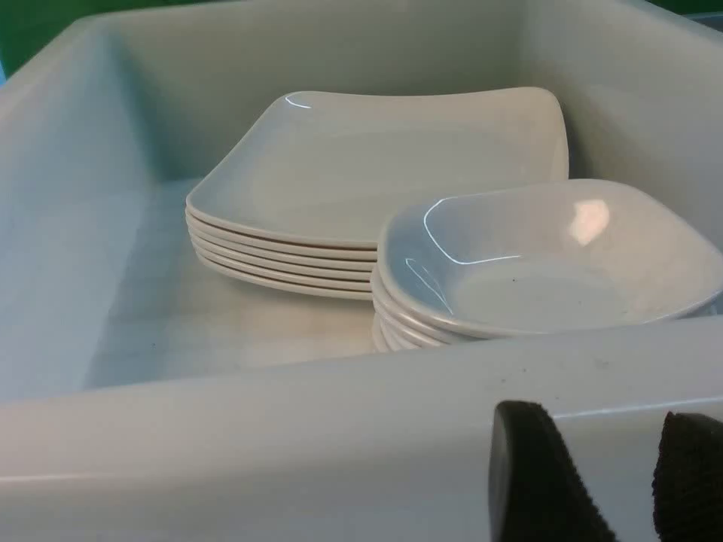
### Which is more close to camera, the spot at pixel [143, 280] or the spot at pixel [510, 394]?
Comparing the spot at pixel [143, 280] with the spot at pixel [510, 394], the nearer to the camera is the spot at pixel [510, 394].

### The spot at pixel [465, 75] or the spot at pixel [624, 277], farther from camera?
Depth comparison of the spot at pixel [465, 75] and the spot at pixel [624, 277]: the farther is the spot at pixel [465, 75].

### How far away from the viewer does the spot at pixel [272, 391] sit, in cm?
The spot at pixel [272, 391] is at a depth of 14.9 centimetres.

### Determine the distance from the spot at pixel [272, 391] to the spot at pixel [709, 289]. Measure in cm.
The actual distance between the spot at pixel [272, 391] and the spot at pixel [709, 289] is close to 15.7 centimetres.

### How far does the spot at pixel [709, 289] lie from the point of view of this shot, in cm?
The camera sees the spot at pixel [709, 289] at a depth of 22.7 centimetres.

